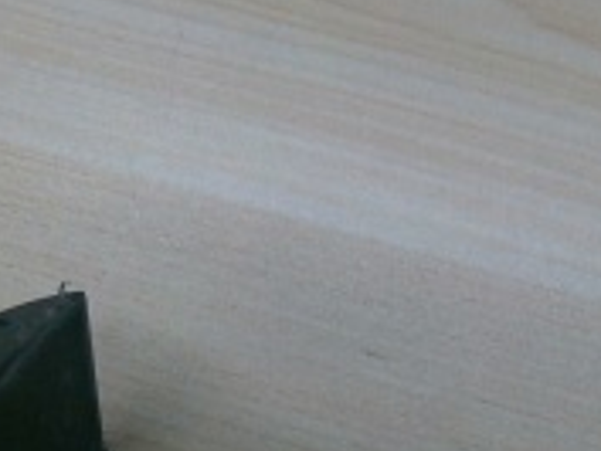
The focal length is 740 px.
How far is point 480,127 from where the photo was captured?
12.5 cm

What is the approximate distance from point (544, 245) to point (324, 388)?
41 mm

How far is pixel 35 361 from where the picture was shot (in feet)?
0.232

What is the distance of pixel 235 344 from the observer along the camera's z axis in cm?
10.7

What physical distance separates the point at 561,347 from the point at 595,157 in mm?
35

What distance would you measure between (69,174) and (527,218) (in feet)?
0.245

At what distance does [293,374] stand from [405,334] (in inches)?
0.68

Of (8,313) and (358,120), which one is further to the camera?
(358,120)

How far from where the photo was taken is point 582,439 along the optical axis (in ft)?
0.313

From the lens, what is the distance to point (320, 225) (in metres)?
0.117

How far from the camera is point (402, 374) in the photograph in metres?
0.102

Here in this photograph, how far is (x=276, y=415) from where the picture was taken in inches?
3.96

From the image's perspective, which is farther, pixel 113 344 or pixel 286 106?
pixel 286 106

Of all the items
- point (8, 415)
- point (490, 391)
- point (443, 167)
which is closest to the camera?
point (8, 415)

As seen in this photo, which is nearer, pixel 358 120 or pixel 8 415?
pixel 8 415

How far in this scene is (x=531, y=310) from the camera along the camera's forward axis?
0.106 m

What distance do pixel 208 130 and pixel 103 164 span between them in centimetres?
1.8

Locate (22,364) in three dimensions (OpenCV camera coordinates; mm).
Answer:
(-25, 13, 69)

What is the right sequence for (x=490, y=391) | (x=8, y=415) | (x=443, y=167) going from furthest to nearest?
(x=443, y=167), (x=490, y=391), (x=8, y=415)

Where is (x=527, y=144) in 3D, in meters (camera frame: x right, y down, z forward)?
(0.038, -0.014, 0.122)

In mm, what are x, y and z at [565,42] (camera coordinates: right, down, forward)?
(49, -33, 134)

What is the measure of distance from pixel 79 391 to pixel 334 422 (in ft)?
0.117

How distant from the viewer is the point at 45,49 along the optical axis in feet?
0.461
